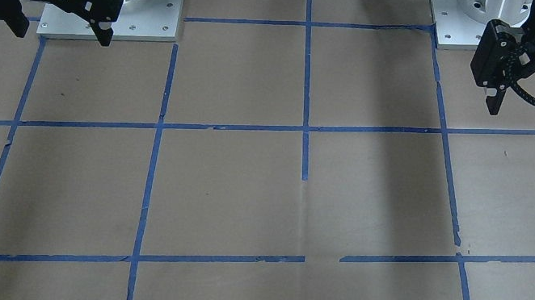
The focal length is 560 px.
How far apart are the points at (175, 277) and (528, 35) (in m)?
0.600
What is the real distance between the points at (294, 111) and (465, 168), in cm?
31.1
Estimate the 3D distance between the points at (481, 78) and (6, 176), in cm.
77.4
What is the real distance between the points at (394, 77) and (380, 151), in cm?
16.4
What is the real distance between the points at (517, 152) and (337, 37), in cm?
40.2
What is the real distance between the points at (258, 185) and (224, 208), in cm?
6.5
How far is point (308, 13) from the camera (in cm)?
110.1
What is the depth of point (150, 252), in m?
0.848
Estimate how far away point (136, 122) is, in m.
0.958
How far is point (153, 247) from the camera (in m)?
0.854
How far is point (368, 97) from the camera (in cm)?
100.9
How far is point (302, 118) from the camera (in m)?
0.984
